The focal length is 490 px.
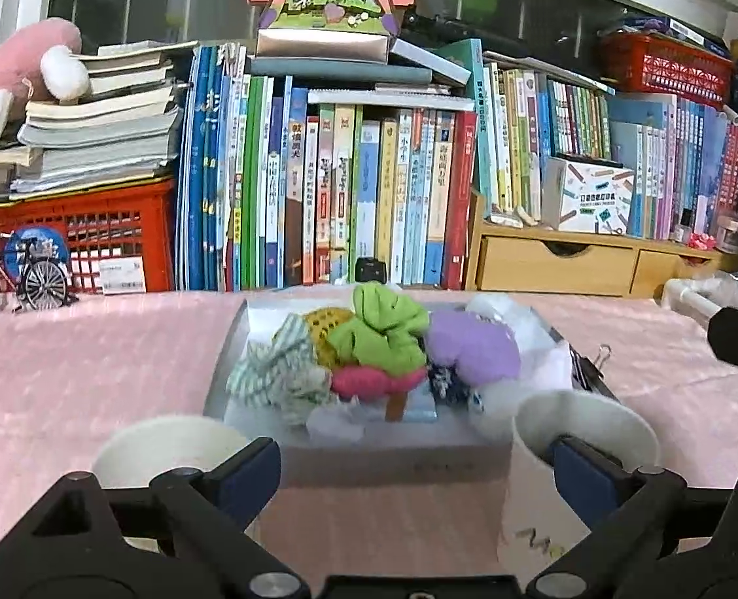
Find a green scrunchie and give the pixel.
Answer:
(382, 326)

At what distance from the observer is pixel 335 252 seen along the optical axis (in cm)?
61.8

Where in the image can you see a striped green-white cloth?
(274, 365)

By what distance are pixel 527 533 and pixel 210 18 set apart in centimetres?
85.3

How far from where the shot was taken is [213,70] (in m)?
0.478

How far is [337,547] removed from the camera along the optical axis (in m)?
0.240

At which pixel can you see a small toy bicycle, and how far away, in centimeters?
(22,280), 48.3 centimeters

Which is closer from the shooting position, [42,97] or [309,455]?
[309,455]

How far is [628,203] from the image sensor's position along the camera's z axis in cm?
60.6

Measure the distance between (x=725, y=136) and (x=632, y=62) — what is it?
0.654 ft

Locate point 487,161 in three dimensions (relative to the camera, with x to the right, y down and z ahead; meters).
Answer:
(0.150, -0.181, 0.604)

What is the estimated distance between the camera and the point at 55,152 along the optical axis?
454mm

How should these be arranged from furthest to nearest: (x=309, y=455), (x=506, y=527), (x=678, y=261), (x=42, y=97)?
(x=678, y=261) → (x=42, y=97) → (x=309, y=455) → (x=506, y=527)

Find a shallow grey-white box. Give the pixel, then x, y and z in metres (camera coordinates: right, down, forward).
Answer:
[359, 467], at (-0.007, 0.099, 0.277)

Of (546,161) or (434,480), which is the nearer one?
(434,480)

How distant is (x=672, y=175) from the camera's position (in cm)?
60.8

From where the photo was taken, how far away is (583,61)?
2.502 feet

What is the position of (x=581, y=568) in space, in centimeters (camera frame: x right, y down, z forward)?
(3.0, 3.9, 5.8)

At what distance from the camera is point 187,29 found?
712mm

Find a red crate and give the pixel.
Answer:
(58,241)

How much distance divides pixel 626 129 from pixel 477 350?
47.5 cm

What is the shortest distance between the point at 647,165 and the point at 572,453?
627mm
